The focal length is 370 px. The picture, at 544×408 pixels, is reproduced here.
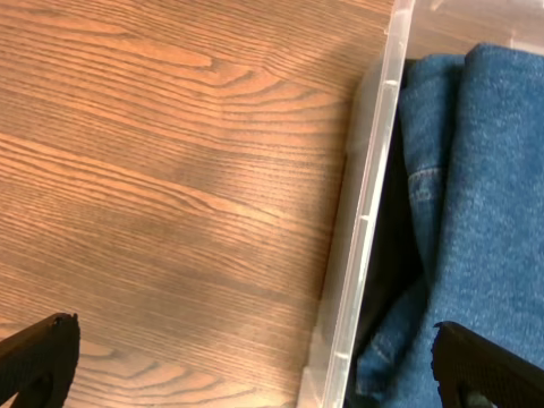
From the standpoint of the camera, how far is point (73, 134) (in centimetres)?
32.6

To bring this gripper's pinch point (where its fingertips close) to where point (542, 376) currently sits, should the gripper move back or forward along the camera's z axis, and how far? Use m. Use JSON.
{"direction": "back", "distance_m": 0.027}

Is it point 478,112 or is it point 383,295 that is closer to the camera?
point 478,112

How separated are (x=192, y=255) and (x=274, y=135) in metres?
0.135

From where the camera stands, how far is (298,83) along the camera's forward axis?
0.348m

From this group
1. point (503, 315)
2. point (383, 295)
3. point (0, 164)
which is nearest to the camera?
point (503, 315)

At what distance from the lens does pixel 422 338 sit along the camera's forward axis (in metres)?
0.217

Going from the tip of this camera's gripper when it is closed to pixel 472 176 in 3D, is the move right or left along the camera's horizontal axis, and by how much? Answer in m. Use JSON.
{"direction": "right", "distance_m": 0.117}

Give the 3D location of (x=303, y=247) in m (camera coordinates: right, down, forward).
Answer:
(0.029, 0.041, 0.345)

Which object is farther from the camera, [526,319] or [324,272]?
[324,272]

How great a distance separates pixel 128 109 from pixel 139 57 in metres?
0.050

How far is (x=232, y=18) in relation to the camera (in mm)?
342

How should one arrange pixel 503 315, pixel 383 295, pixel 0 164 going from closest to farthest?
pixel 503 315, pixel 383 295, pixel 0 164

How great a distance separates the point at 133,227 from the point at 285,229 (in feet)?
0.456

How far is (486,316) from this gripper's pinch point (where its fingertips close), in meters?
0.175

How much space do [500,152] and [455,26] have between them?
21.6cm

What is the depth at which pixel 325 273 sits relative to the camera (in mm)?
346

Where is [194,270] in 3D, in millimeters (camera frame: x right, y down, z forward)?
(-71, 61, 335)

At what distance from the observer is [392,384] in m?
0.240

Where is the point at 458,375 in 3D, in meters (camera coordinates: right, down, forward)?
(0.043, 0.039, 0.086)

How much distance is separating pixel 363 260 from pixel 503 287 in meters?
0.079

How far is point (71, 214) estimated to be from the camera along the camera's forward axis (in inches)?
12.77

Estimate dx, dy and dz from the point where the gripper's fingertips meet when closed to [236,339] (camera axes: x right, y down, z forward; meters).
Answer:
(-0.028, 0.091, 0.242)

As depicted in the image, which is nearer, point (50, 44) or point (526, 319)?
point (526, 319)

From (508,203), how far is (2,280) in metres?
0.396

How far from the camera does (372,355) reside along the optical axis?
0.855ft

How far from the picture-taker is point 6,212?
319 millimetres
